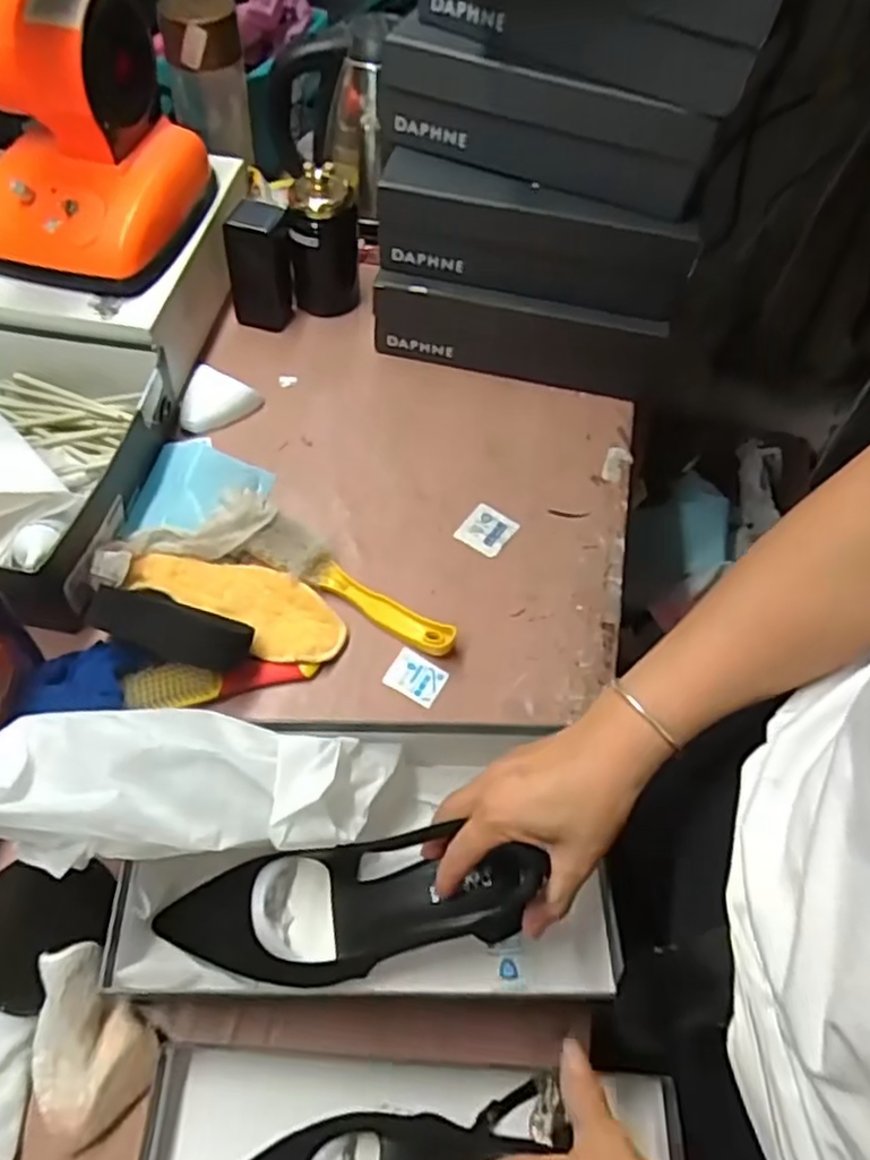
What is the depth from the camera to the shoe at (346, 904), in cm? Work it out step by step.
Edges: (155, 935), (548, 862)
Real size across the line of sight ≈ 25.4 cm
Apparent size = sqrt((548 - 155)^2 + (935 - 862)^2) = 400 px
Focal length ≈ 750 px
Distance from the camera = focal length * real size / apparent size = 750 * 25.4 / 400 = 47.6 cm
